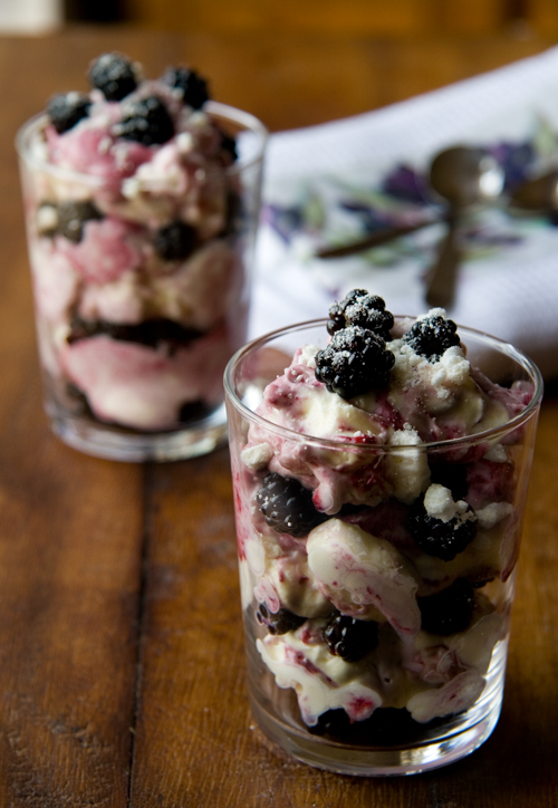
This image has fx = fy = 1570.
Prompt: Tell me the actual length of the dessert in glass near (379, 530). Tell me briefly.
Response: close to 122 millimetres

Prompt: Tell me the actual length of the glass rim near (384, 446). Tell me briefly.
Response: close to 81 millimetres

Prompt: Tell me the actual length of the glass base near (385, 733). Tell me briefly.
Response: close to 64 millimetres

Prompt: Quick check: width of the dessert in glass near (379, 530)? Tell me briefly.
Response: 72 millimetres, roughly.

Prompt: Estimate depth: the spoon handle near (371, 240). Tell me briefly.
Response: Close to 675 millimetres.

